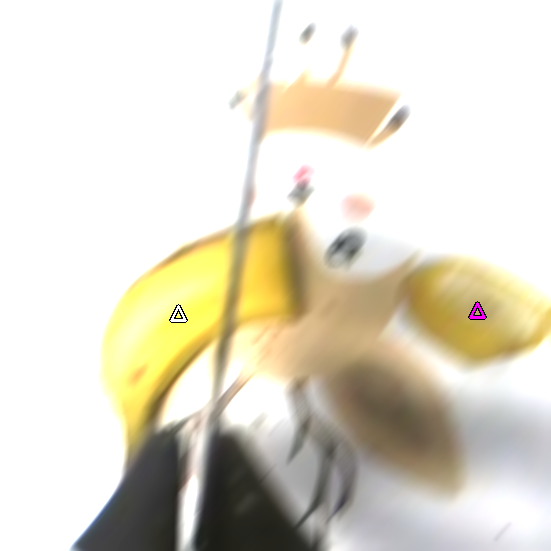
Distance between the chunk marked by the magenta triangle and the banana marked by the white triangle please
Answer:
roughly 9.8 centimeters
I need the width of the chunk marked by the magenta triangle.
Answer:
3.3 centimeters, roughly.
